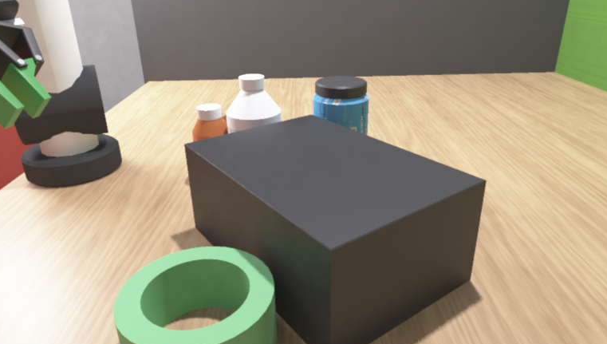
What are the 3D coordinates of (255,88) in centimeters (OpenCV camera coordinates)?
(-5.7, -9.8, 51.8)

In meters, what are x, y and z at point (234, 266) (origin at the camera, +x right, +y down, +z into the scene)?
(-0.054, 0.073, 0.342)

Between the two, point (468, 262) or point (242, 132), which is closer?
point (468, 262)

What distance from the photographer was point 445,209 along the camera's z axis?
1.081 feet

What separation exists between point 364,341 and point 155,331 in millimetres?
146

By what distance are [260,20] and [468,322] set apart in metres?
0.939

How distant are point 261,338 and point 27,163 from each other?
1.487ft

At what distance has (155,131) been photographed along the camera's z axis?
78.6 centimetres

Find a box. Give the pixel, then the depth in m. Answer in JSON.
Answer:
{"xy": [337, 224], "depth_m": 0.294}

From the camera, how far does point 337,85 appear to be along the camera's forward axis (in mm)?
504

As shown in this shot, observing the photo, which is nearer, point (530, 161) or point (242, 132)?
point (242, 132)

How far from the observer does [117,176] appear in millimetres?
610

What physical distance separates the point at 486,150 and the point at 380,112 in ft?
0.800

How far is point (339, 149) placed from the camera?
0.418m

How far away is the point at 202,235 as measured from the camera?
1.535 feet

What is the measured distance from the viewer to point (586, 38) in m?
1.038

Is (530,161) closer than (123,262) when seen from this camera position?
No

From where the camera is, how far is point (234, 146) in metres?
0.431
